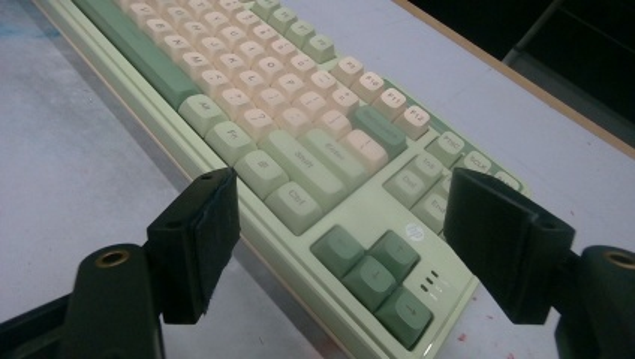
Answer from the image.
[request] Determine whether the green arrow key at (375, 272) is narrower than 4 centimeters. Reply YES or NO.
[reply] YES
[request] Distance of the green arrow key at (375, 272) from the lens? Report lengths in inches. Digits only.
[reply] 5
